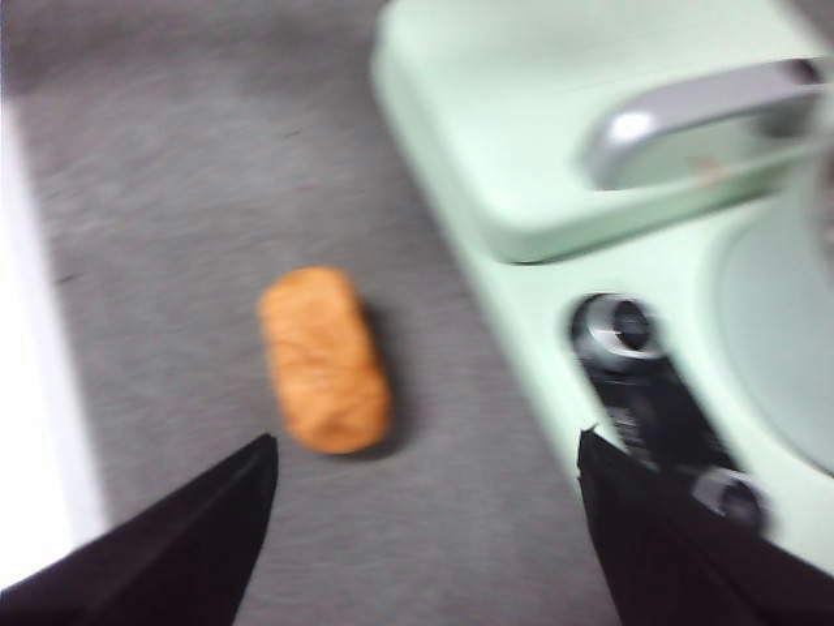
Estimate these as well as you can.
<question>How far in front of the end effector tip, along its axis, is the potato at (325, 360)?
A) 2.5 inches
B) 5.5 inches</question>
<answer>B) 5.5 inches</answer>
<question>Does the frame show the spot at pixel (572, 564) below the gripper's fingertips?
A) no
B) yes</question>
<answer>B) yes</answer>
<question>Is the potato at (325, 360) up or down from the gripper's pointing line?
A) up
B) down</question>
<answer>B) down</answer>
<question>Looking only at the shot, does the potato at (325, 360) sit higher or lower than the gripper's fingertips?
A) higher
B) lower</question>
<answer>A) higher</answer>
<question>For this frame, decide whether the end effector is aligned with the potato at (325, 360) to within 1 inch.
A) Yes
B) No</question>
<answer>B) No</answer>
